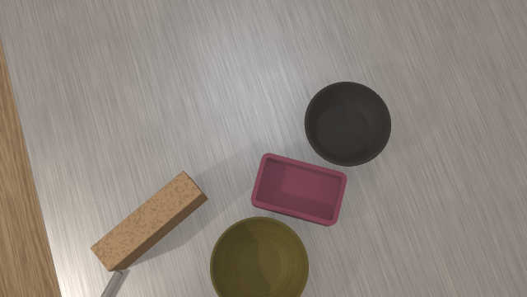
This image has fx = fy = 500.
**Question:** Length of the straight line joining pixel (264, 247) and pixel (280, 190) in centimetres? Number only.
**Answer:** 7

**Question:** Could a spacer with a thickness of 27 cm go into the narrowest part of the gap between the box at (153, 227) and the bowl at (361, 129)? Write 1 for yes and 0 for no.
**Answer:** 0

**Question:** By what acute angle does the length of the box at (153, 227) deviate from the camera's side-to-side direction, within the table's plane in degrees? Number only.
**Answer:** 41

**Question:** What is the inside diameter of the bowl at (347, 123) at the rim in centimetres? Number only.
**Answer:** 10

